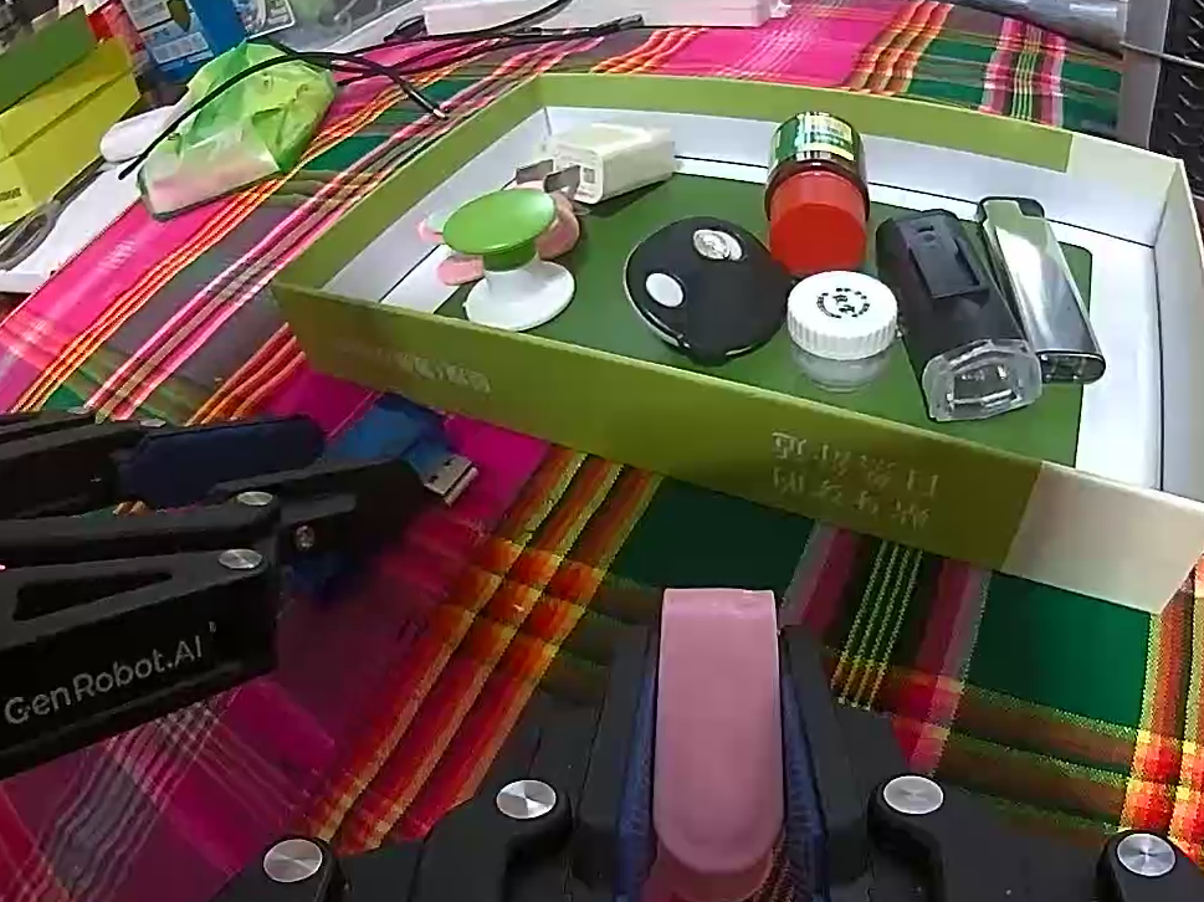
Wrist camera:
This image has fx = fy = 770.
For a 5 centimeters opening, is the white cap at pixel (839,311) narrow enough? Yes.
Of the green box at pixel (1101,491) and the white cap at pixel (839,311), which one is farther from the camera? The white cap.
